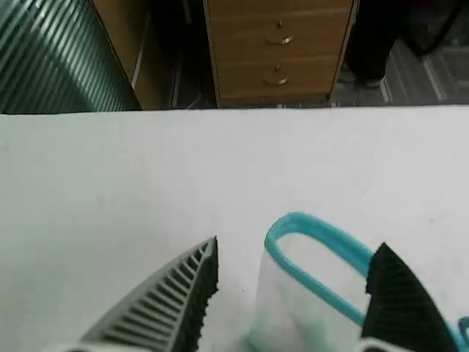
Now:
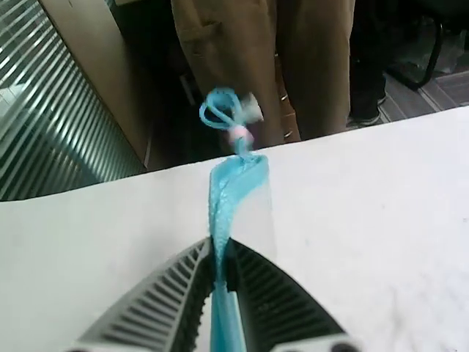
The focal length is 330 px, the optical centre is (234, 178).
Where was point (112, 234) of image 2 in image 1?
[102, 168]
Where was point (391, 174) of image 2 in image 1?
[380, 161]
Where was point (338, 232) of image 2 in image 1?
[319, 207]
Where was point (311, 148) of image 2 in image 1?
[311, 117]
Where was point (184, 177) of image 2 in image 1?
[180, 121]
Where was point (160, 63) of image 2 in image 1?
out of view
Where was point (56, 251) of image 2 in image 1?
[43, 174]
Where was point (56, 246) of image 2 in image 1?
[44, 169]
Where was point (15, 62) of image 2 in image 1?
out of view
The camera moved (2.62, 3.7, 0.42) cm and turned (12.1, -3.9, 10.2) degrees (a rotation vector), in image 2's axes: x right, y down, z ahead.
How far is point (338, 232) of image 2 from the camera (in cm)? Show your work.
Match in image 1: (319, 207)
Lens distortion: small
With the camera's turn undone = (319, 207) rotated by (-12.1, 3.9, -10.2) degrees = (358, 262)
Shift in y = 262 − 232 = 30 px
Pixels from centre = 262 − 178 = 84 px
Depth = (focal length × move down − pixels from centre × move ahead) / shift = (330 × 3.7 − 84 × 0.42) / 30 = (1221 − 35.28) / 30 = 1185.72 / 30 = 39.5 cm
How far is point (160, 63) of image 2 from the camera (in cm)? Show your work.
Match in image 1: out of view, so can't triangulate
Estimated depth ≈ 177.1 cm
